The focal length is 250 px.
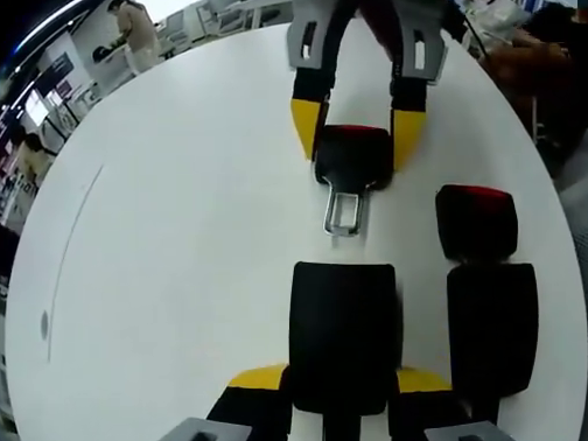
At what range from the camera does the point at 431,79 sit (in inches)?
4.86

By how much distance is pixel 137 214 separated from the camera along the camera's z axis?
0.217m

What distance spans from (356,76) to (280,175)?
172 mm

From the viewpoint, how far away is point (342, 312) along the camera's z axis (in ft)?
0.335

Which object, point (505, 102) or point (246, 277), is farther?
point (505, 102)

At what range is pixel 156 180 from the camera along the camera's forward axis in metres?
0.233

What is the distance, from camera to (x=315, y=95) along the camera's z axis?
16.0cm

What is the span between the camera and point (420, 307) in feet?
0.418

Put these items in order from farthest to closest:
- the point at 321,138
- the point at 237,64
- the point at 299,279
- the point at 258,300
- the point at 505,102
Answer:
the point at 237,64 > the point at 505,102 > the point at 321,138 > the point at 258,300 > the point at 299,279

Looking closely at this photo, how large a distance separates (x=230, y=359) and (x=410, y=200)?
0.165m

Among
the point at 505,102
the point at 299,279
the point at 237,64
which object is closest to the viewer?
the point at 299,279

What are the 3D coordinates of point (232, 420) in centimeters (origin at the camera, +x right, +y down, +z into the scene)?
(-2.3, 6.1, 5.7)

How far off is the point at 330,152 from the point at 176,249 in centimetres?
14.0

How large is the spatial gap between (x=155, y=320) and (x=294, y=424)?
0.126m

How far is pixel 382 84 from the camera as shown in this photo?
241 millimetres

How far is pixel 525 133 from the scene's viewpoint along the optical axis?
0.177 metres

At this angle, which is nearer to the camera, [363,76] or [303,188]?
[303,188]

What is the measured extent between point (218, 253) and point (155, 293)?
66 millimetres

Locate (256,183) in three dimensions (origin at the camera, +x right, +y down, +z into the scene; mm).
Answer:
(-31, -30, 197)

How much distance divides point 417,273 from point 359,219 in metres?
0.052

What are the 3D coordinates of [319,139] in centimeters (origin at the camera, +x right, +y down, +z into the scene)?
(1.7, -6.1, 17.9)

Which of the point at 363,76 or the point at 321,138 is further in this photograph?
the point at 363,76

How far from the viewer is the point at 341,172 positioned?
0.542 feet
